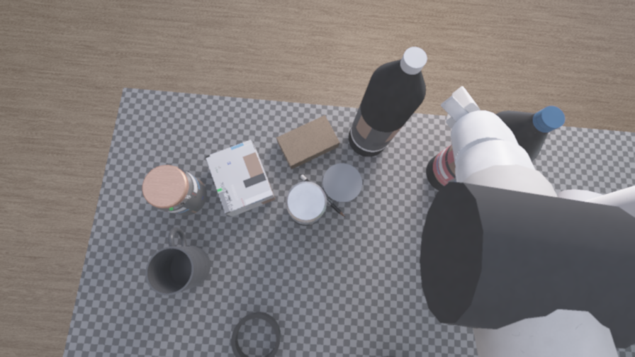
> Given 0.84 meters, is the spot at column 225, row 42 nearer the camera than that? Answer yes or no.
No
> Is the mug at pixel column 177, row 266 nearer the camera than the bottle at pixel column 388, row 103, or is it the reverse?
The bottle
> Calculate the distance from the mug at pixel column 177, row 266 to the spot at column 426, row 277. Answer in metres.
0.530 meters
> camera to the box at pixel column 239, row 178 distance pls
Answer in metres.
0.617 meters
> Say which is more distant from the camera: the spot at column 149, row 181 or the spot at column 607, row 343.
The spot at column 149, row 181
